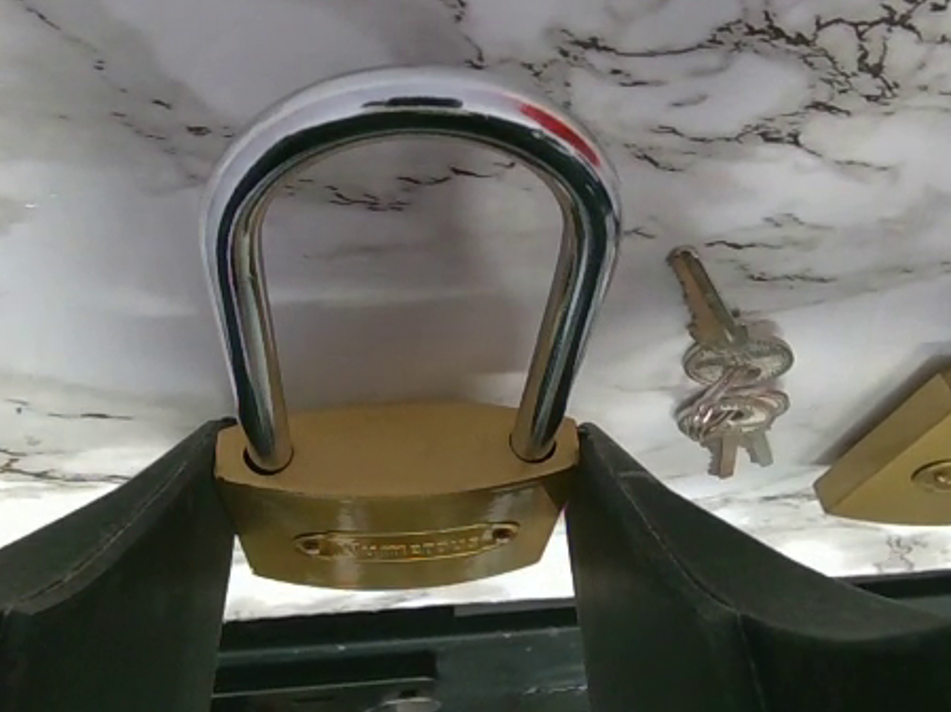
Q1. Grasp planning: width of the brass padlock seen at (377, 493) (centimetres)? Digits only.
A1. 4.7

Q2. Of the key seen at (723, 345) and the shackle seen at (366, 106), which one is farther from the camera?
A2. key

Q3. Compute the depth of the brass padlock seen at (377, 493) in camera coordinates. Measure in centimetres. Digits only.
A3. 12.7

